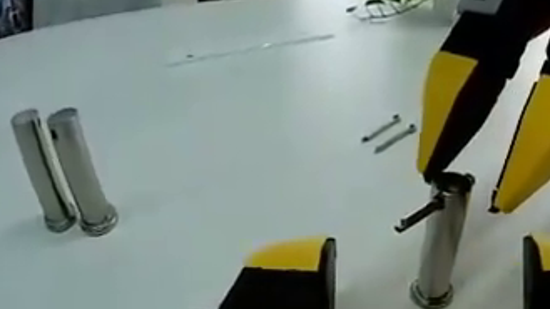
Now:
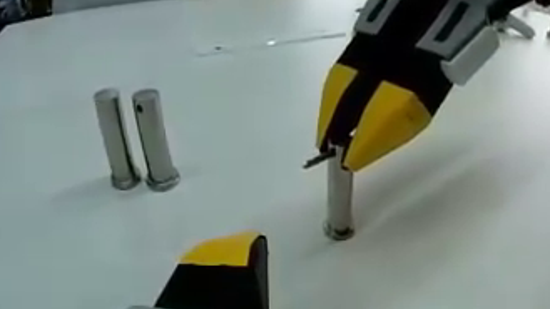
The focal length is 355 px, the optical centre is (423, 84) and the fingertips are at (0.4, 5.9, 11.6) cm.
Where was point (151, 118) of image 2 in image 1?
[71, 146]
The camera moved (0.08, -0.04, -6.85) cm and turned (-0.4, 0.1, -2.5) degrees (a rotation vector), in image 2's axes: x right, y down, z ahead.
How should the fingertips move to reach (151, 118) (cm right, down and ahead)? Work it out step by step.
Same point in image 1: (71, 146)
Lens distortion: too large to triangulate
Depth by eye ≈ 16.9 cm
Right of the camera ≈ -16.6 cm
Down from the camera ≈ 2.1 cm
Offset = (right, down, depth) − fingertips = (-16.6, 2.1, 16.9) − (0.4, 5.9, 11.6) = (-17.0, -3.8, 5.3) cm
Between the fingers? no
